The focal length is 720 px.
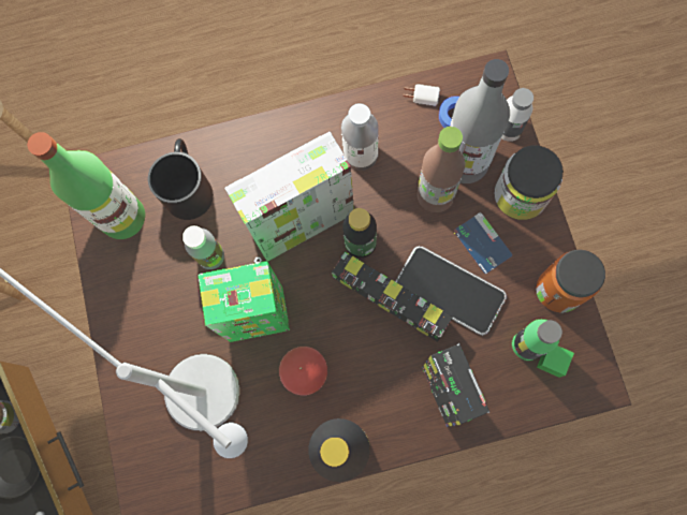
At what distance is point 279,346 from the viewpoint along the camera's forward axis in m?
1.11

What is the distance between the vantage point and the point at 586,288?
3.239 ft

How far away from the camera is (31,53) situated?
2.22 metres

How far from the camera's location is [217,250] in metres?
1.10

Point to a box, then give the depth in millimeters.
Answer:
(244, 302), 955 millimeters

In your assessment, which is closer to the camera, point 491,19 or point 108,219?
point 108,219

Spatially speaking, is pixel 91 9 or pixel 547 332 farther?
pixel 91 9

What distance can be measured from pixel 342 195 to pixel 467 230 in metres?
0.22

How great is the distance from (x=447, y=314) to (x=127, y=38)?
161.2cm

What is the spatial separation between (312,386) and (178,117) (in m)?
1.34

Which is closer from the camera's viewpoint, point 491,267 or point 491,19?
point 491,267

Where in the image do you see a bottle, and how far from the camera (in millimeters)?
(339, 450), 778 millimeters

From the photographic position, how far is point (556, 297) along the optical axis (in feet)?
3.39

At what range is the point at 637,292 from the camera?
1.97 metres

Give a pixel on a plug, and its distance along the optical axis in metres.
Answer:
[424, 94], 1.174 metres

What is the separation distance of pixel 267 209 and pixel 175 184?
0.30 m

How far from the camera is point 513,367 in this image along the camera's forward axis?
1.09m

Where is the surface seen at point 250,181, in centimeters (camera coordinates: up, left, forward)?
(10.1, 12.4, 95.6)

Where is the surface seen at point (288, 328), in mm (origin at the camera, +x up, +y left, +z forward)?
(-109, 84, 1098)

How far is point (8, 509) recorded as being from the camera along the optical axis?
1724 millimetres
